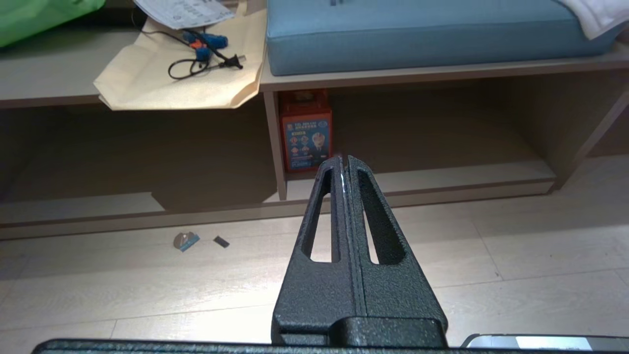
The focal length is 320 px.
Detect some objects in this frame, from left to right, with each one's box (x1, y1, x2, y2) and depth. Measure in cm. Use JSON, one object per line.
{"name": "beige paper envelope", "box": [94, 9, 266, 110], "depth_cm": 62.8}
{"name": "black power cord", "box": [131, 7, 243, 80], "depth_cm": 65.4}
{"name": "blue tool", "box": [183, 31, 228, 62], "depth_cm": 66.9}
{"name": "small black object", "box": [219, 55, 243, 69], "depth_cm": 65.4}
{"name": "blue cushion", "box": [267, 0, 621, 75], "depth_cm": 59.3}
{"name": "red box", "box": [279, 89, 332, 172], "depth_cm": 82.3}

